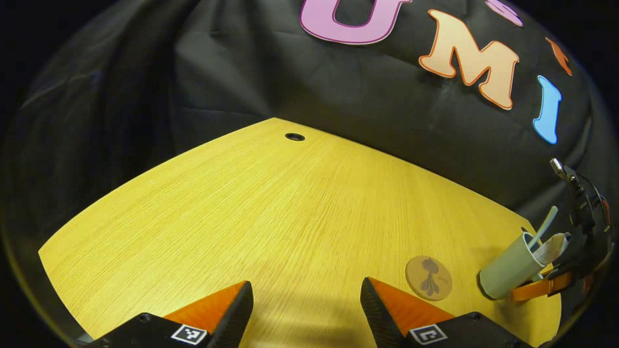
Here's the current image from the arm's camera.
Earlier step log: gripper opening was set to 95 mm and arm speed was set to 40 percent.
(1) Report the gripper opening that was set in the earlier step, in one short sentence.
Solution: The gripper opening was set to 95 mm.
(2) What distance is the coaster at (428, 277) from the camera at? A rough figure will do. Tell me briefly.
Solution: The coaster at (428, 277) sits 21 cm from the camera.
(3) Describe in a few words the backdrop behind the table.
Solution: Black cloth with colorful letters
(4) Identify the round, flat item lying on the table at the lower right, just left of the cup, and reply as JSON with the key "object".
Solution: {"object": "coaster"}
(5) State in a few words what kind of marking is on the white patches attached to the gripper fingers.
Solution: Black-and-white square tag markers
